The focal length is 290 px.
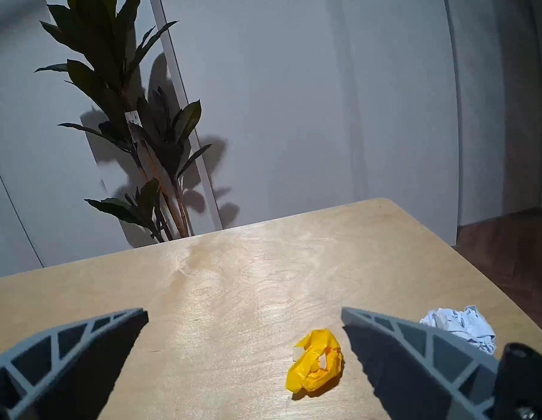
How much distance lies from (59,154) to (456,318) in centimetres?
189.7

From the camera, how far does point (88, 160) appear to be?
59.85 inches

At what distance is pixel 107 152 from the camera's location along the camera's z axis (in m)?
1.35

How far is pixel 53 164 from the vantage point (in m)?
1.51

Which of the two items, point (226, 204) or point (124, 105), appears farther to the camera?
point (226, 204)

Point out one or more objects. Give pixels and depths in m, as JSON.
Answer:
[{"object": "yellow wad", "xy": [315, 361], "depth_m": 0.187}, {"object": "white paper ball", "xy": [462, 325], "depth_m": 0.193}]

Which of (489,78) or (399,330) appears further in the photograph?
(489,78)

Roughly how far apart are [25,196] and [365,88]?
6.570ft

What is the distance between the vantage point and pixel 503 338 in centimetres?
19.0

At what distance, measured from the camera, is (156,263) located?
16.66 inches

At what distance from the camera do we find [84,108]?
1.28m

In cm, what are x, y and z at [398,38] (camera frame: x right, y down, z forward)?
(57.2, -76.5, 126.2)

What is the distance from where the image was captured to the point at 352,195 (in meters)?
1.68

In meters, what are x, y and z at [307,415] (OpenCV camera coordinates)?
(0.025, 0.131, 0.172)

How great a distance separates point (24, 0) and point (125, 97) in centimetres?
99.8

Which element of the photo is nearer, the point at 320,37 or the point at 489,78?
the point at 320,37

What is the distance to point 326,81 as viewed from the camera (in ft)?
4.84

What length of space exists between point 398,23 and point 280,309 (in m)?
1.45
